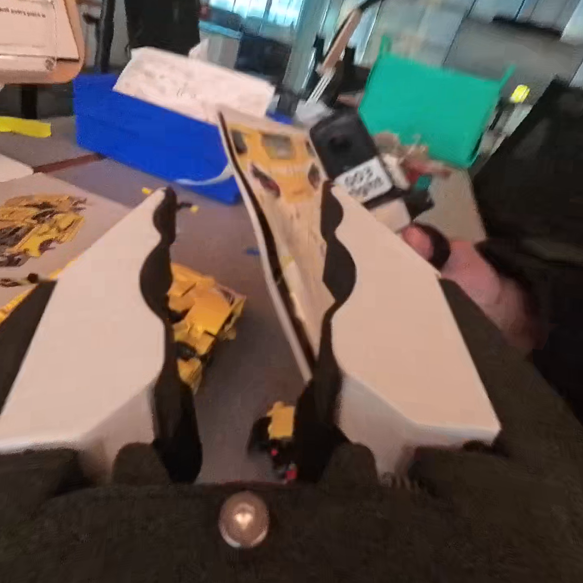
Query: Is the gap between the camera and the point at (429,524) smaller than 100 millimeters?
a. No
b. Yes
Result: b
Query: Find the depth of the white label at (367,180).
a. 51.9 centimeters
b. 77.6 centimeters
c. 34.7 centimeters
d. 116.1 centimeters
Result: c
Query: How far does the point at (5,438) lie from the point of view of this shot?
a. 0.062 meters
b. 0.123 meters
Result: a
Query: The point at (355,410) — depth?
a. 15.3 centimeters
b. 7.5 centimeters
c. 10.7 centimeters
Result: b
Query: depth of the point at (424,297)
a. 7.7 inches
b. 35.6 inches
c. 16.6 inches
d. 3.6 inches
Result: d
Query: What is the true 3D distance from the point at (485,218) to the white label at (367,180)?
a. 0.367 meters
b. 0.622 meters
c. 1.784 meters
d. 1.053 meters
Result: d
